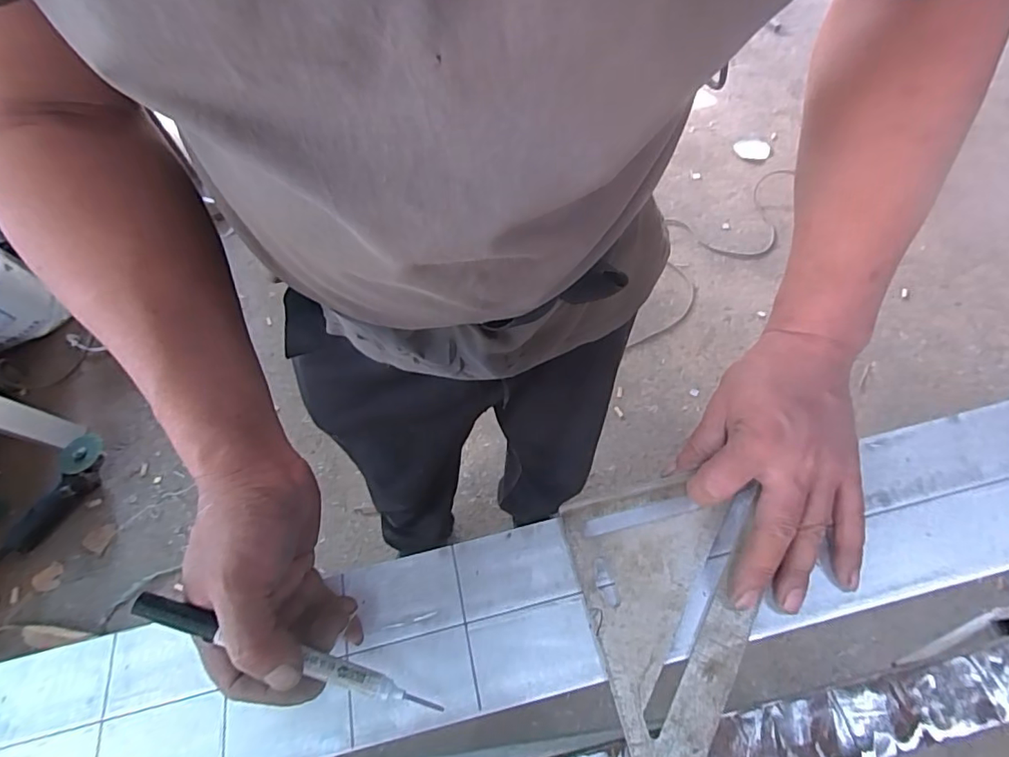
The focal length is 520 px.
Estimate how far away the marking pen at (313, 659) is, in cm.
27.8
